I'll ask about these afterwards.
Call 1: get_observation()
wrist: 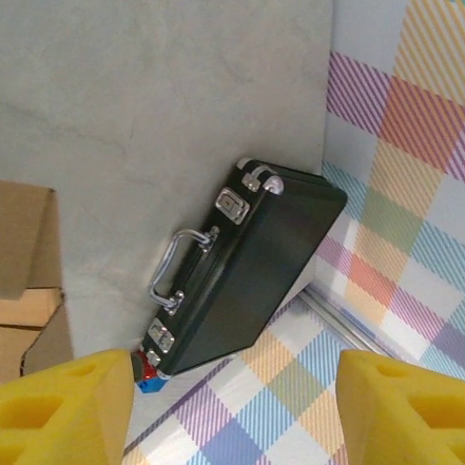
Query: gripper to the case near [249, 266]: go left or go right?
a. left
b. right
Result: b
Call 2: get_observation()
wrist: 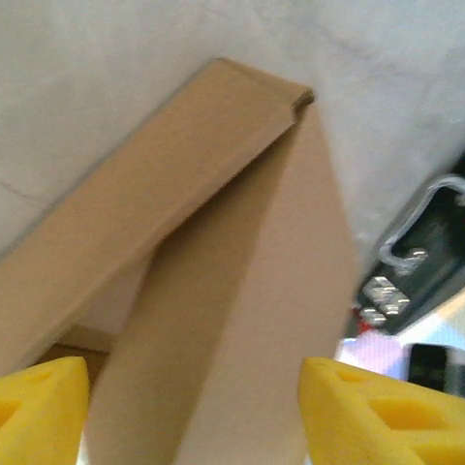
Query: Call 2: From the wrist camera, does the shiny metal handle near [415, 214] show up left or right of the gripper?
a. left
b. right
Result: b
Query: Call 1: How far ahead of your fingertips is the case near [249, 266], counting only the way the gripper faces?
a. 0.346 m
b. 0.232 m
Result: a
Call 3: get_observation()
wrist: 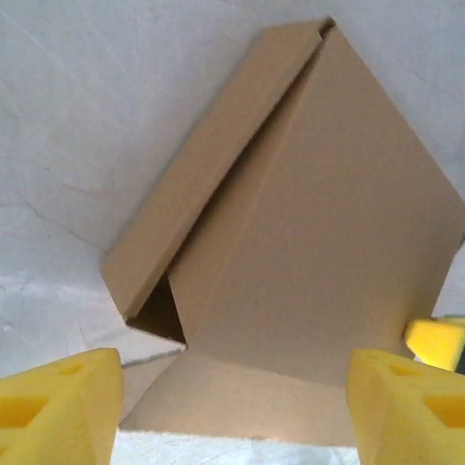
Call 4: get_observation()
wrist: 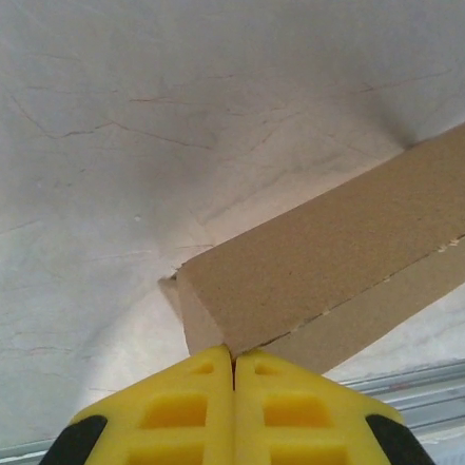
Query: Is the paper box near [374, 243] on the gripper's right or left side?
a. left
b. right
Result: b
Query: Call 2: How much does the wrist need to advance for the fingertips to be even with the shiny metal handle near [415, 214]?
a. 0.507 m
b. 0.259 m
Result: b
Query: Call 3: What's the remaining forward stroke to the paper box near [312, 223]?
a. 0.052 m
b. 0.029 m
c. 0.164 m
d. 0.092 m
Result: d
